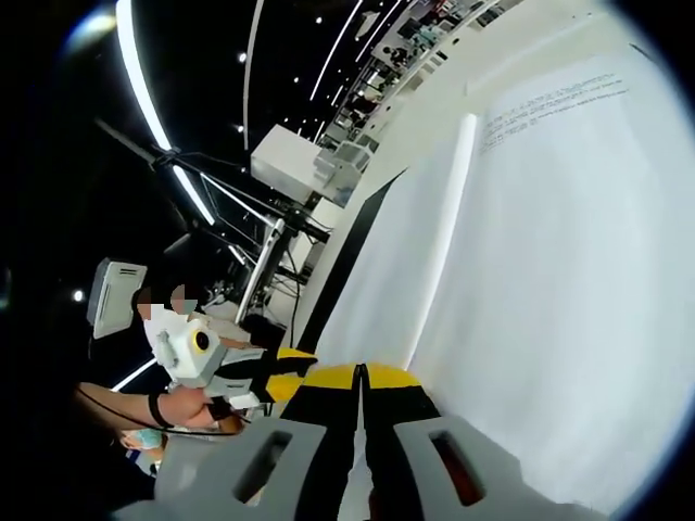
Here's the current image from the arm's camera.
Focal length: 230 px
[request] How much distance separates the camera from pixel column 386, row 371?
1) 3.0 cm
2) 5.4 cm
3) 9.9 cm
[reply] 3)
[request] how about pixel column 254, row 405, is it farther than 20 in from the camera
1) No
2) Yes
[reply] 1)
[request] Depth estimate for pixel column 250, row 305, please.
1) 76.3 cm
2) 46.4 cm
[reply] 2)
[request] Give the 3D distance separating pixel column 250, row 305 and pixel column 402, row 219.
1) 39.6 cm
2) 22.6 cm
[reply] 1)
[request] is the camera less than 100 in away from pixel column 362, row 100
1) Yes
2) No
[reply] 2)
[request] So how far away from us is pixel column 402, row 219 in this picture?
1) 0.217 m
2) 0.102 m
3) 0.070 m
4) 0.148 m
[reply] 1)
